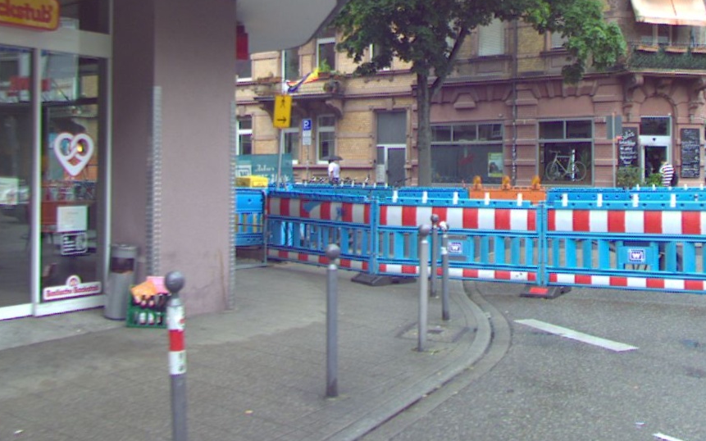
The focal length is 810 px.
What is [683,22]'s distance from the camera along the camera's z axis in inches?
1076

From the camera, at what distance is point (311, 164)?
113ft

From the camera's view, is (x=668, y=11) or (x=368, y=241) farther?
(x=668, y=11)

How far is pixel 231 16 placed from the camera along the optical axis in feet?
25.8

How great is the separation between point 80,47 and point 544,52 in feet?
76.7

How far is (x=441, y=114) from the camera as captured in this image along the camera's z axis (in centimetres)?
3096

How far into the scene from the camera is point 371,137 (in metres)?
32.7

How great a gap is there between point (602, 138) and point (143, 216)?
2274cm

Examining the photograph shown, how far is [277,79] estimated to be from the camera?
116 feet

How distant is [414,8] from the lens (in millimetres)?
23899

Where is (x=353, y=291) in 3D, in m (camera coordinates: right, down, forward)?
(0.00, 0.78, 9.53)

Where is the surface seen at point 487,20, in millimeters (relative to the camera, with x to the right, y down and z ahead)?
(3990, -5712, 23910)

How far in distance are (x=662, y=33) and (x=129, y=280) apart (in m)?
25.4

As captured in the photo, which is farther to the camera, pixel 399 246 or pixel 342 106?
pixel 342 106

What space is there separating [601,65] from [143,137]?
19041 millimetres

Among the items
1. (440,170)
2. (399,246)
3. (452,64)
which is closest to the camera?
(399,246)

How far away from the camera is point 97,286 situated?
24.2 ft

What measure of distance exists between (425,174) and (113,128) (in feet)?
61.4

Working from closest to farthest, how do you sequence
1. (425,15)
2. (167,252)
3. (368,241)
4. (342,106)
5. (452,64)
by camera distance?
(167,252), (368,241), (425,15), (452,64), (342,106)

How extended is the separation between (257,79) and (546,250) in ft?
73.5

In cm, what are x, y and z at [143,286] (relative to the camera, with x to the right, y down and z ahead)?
(-179, 54, 694)

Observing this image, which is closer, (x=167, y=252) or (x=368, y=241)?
(x=167, y=252)

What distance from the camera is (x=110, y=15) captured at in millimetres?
7299
